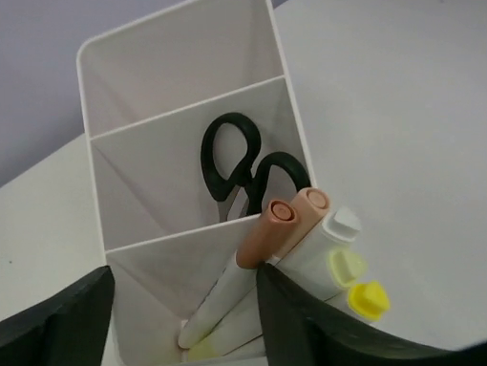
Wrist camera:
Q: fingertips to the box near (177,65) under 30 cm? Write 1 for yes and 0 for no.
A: 1
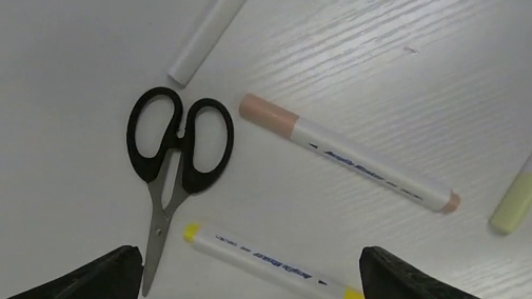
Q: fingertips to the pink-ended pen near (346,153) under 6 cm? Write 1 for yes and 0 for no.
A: 0
